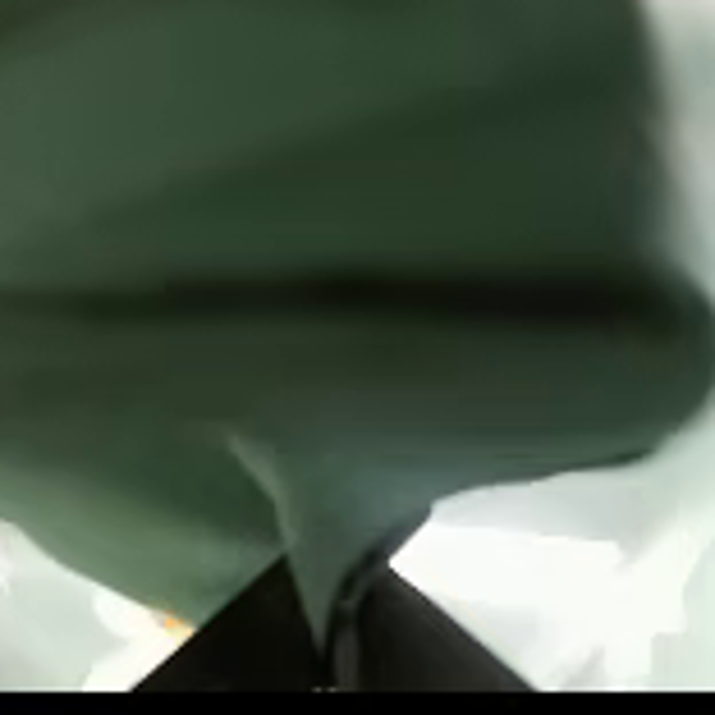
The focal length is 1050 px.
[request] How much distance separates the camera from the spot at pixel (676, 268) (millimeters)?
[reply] 199 mm
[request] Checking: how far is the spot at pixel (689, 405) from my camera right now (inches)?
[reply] 8.2 in
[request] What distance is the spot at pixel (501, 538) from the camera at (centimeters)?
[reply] 25.7 cm
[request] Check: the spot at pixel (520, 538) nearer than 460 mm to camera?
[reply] yep
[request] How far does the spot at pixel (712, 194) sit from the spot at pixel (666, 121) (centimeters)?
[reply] 1.5 cm
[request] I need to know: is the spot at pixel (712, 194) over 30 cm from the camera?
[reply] nope
